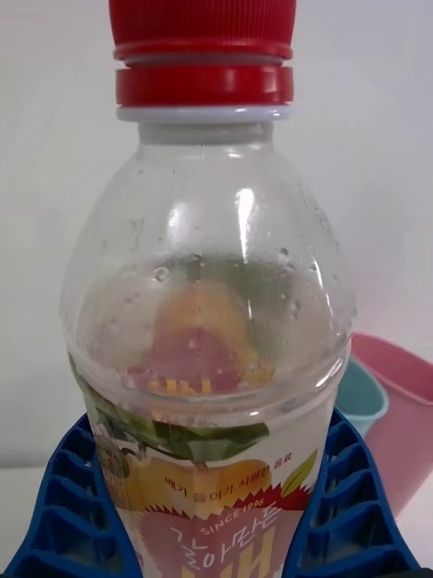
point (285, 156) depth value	34.6 centimetres
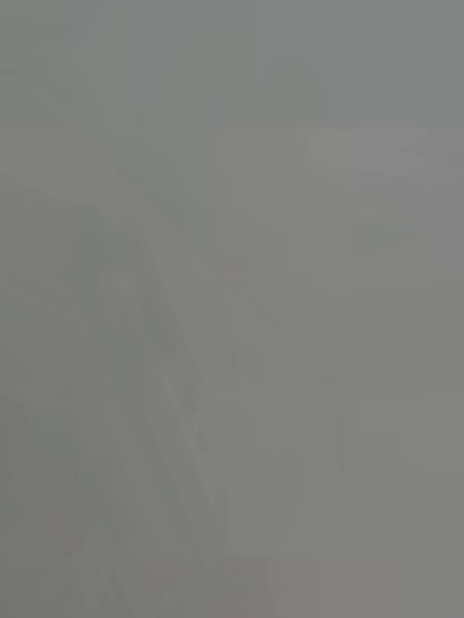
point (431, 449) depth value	38.4 centimetres
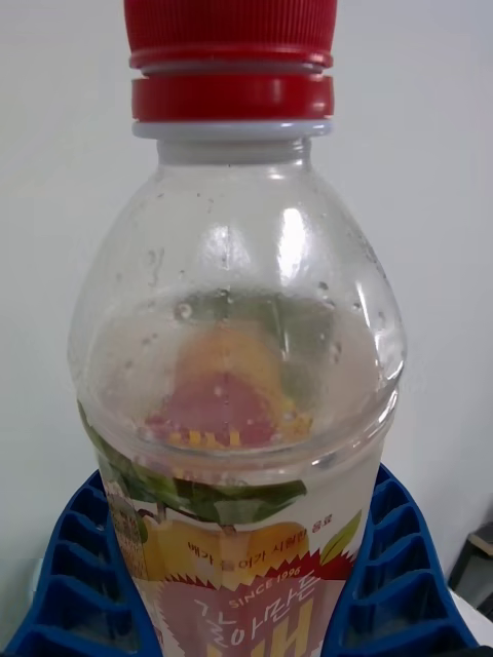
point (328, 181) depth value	40.7 centimetres
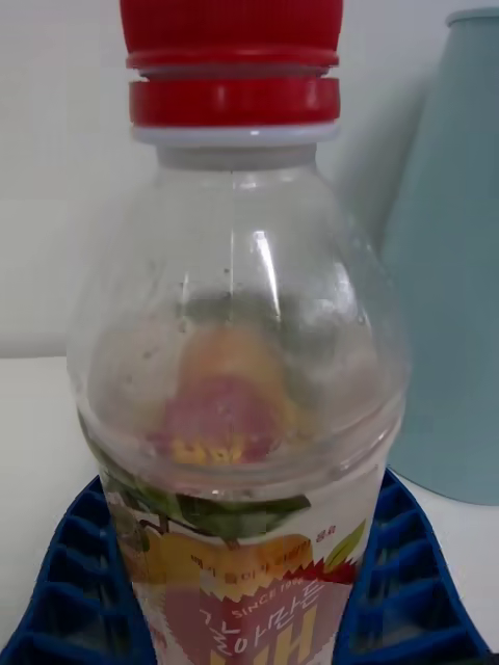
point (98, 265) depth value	27.1 centimetres
